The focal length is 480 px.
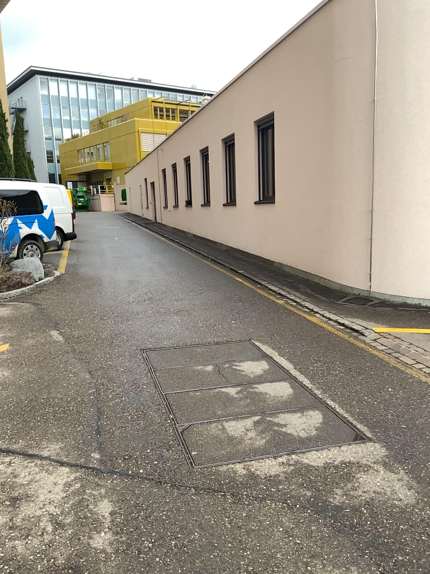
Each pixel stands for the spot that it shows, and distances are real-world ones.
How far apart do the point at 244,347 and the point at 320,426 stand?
5.64ft

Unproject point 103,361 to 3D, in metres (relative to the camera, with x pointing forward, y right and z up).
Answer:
(4.52, -1.05, -0.76)

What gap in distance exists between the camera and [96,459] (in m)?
2.83

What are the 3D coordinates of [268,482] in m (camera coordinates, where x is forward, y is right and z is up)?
(2.61, 0.30, -1.10)

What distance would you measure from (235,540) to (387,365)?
9.09 ft

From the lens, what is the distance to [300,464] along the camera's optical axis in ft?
9.15

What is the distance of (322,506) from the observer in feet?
7.91

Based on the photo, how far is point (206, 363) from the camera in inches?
175

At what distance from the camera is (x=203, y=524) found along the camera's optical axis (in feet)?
7.45

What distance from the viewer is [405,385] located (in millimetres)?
3996

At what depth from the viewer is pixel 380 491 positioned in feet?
8.32

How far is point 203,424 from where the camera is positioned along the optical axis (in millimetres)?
3285

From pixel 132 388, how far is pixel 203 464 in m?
1.31

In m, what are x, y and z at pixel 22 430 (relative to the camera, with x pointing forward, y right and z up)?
(3.17, -1.27, -0.99)

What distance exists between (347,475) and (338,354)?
212cm

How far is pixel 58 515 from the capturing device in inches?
92.0

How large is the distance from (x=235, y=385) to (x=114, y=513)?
175 centimetres
